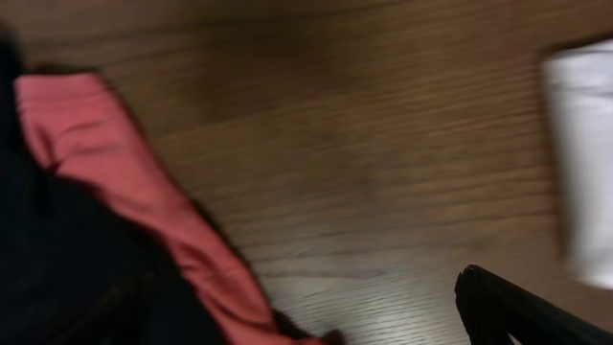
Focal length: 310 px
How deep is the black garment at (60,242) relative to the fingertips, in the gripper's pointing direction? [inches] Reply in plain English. Only counting the approach direction, the black garment at (60,242) is forward of the fingertip plane by 4.2 in.
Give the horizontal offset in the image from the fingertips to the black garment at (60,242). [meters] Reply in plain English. To line the gripper up with the black garment at (60,242), it needs to move 0.178 m to the left.
